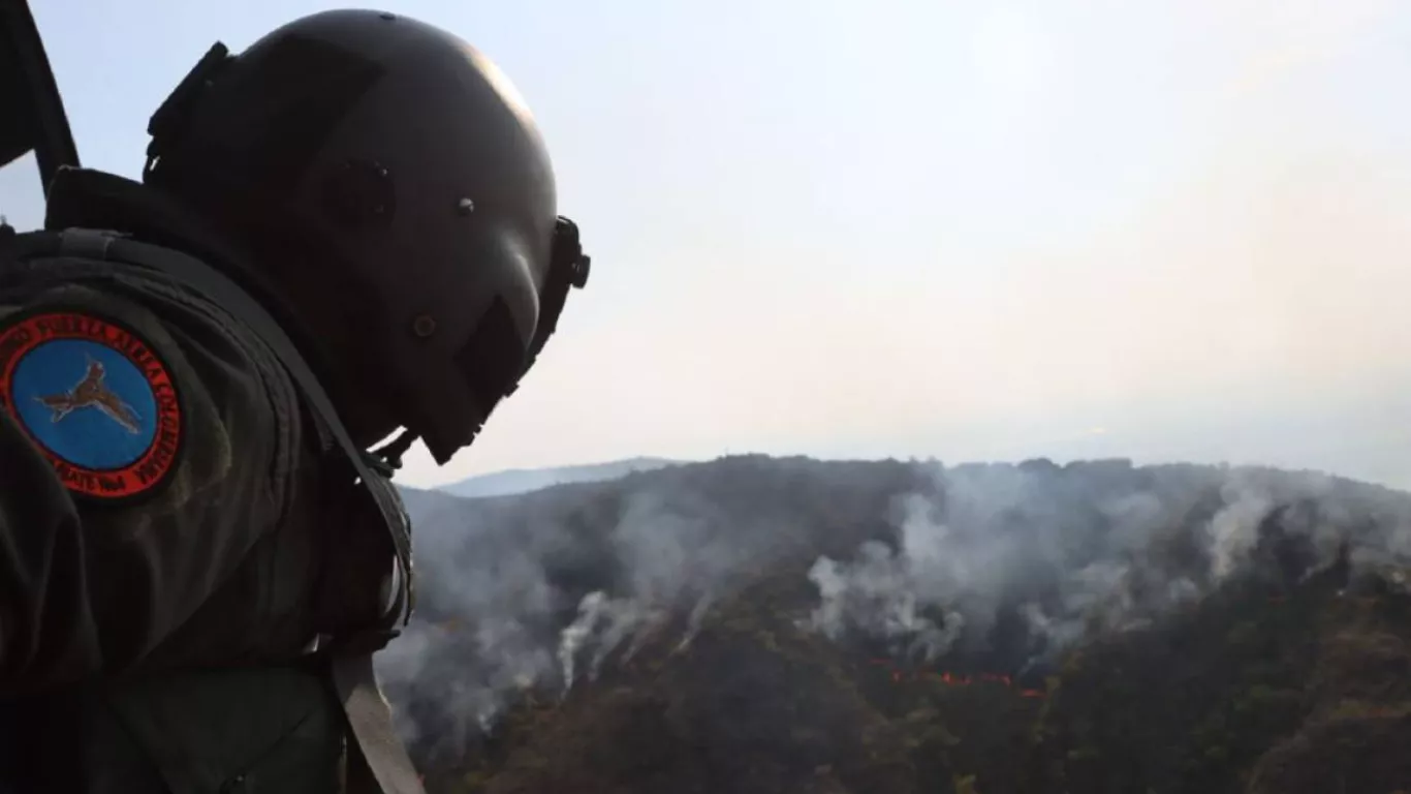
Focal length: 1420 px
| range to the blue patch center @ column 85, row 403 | 60.9 cm |
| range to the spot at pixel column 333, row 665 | 82.6 cm |
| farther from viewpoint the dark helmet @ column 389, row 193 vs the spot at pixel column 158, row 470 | The dark helmet @ column 389, row 193 |
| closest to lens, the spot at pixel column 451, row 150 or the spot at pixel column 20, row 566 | The spot at pixel column 20, row 566 |
